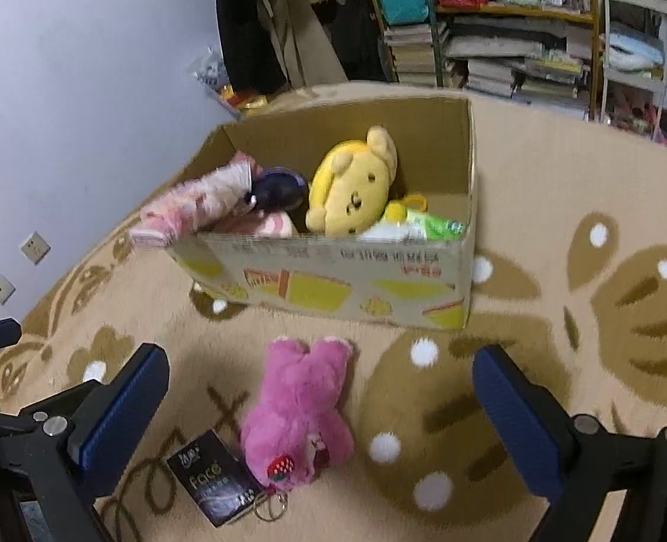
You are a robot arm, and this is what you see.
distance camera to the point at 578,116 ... 84.1 cm.
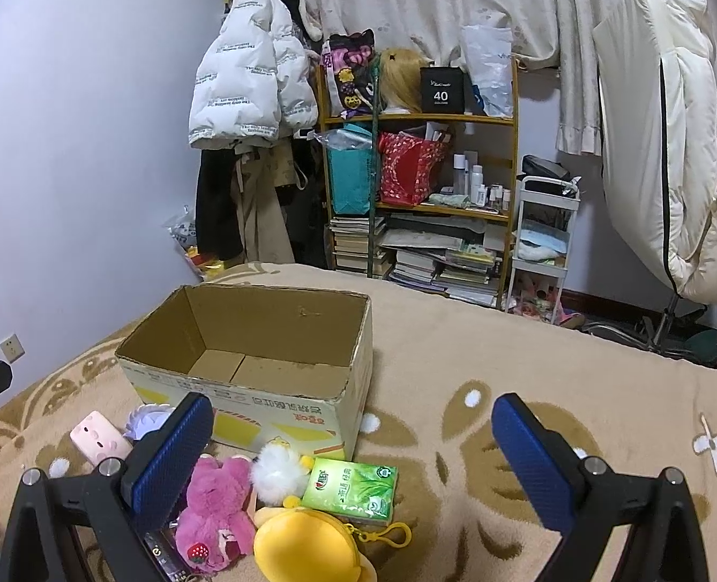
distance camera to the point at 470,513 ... 23.2 cm.
